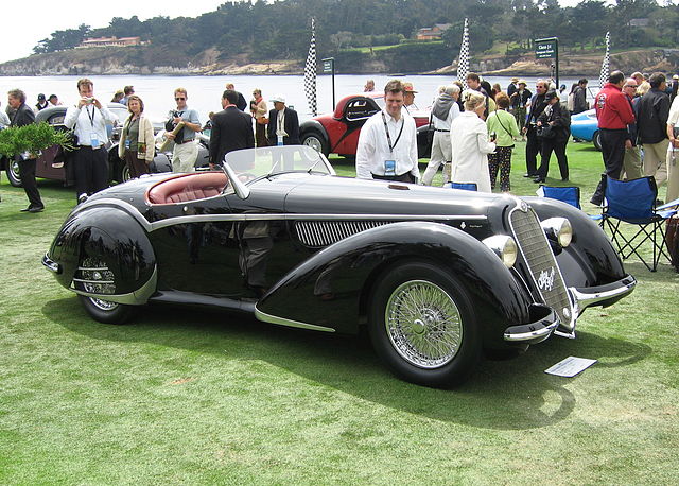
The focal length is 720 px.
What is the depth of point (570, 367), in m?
4.98
